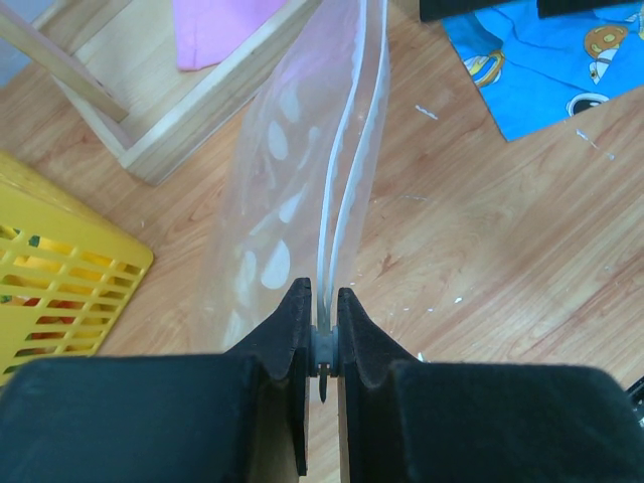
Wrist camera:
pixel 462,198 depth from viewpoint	36.8 centimetres
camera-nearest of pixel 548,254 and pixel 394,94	pixel 548,254
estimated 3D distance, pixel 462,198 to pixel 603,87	16.6 centimetres
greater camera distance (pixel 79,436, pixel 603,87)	pixel 603,87
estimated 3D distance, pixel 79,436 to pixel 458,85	42.8 centimetres
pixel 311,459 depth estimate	34.8 centimetres
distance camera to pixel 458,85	39.1 centimetres
